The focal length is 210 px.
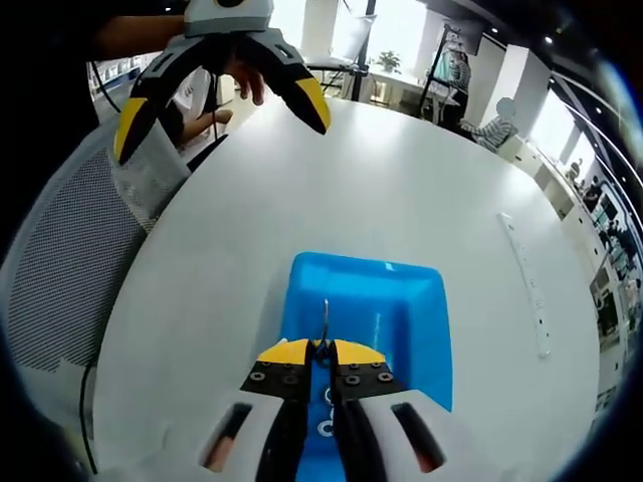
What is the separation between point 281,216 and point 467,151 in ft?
2.039

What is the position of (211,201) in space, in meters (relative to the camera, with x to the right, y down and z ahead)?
(-0.147, -0.058, 0.249)

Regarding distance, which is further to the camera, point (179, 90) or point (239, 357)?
point (179, 90)

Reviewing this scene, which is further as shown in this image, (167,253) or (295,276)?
(167,253)

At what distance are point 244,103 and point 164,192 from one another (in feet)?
10.113

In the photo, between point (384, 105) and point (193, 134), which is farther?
point (384, 105)

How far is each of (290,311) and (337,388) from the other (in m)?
0.072

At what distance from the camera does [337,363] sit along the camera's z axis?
8.4cm

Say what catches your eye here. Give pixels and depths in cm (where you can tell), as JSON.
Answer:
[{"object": "blue container", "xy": [402, 302], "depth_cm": 18.7}, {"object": "mesh chair", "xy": [70, 272]}, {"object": "white power strip", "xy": [527, 282]}]

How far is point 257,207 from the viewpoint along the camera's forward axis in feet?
0.821

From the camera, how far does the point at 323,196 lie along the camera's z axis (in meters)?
0.275

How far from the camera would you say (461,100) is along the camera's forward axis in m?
1.486

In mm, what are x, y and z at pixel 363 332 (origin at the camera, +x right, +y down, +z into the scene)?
(35, 77, 174)

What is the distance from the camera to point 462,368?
15.7 cm

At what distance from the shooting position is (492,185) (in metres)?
0.400

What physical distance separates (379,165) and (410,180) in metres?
0.060

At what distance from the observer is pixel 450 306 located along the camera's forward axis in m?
0.199

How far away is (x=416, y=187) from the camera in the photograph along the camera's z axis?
320 mm
